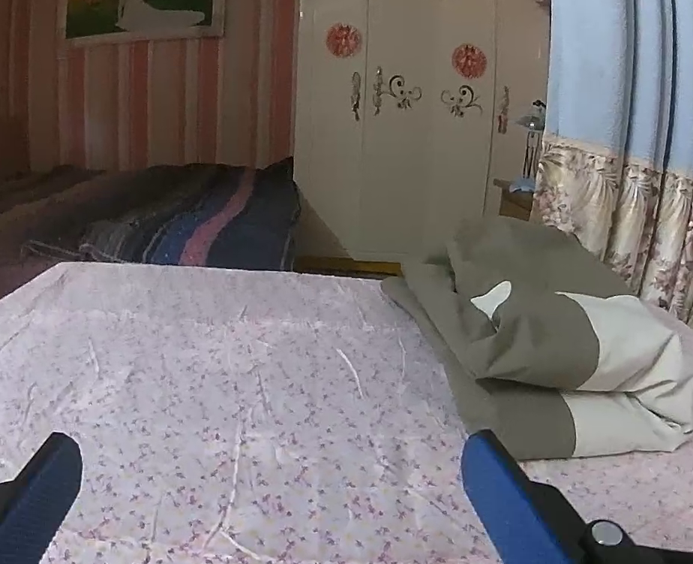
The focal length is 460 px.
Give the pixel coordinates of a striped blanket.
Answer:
[133,216]

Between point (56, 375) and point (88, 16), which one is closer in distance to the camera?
point (56, 375)

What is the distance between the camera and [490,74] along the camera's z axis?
8.457 ft

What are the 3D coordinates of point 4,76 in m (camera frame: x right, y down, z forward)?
(-2.577, -1.690, 2.631)

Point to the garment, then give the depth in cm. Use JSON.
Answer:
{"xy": [553, 351], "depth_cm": 31.0}

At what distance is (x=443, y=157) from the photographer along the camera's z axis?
8.935 feet

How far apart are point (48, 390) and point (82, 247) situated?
1207 millimetres

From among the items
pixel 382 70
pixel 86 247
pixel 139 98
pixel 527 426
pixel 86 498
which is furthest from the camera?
pixel 139 98

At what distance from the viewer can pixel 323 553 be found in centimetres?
22.7

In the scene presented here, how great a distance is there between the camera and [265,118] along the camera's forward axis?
3117mm

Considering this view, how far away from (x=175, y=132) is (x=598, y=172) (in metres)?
3.083

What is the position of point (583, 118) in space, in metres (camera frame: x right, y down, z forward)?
(0.384, -0.258, 0.637)

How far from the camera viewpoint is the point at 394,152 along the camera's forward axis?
2696 millimetres

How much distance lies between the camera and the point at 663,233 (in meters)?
0.689

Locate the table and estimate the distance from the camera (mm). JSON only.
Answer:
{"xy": [231, 465], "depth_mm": 286}

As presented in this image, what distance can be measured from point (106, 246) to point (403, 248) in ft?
6.267

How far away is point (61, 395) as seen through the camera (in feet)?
1.057

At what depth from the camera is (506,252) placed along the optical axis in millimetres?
493

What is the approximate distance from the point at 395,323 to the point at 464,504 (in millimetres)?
274

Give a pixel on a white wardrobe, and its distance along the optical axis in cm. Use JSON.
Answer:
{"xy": [411, 126], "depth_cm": 265.1}

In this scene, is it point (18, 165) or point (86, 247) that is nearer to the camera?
point (86, 247)
